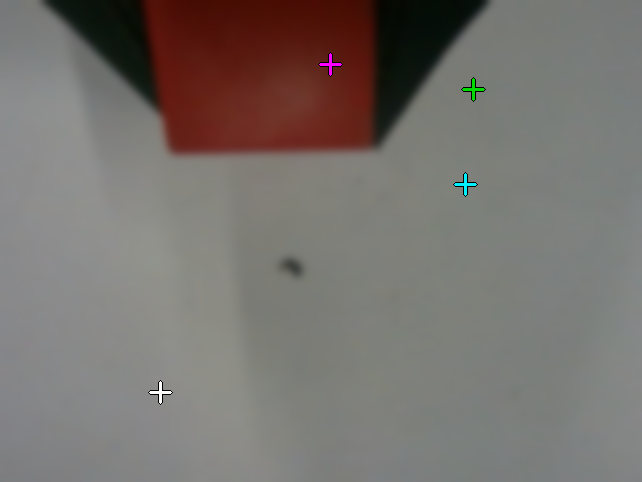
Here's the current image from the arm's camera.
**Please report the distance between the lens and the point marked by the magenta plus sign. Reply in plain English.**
It's roughly 7.1 centimetres from the lens.

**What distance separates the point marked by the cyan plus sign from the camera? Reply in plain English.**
Somewhere near 14.8 centimetres.

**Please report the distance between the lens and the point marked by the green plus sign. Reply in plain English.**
I'd say 12.8 centimetres.

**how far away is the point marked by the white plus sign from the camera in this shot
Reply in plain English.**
It's 17.2 centimetres away.

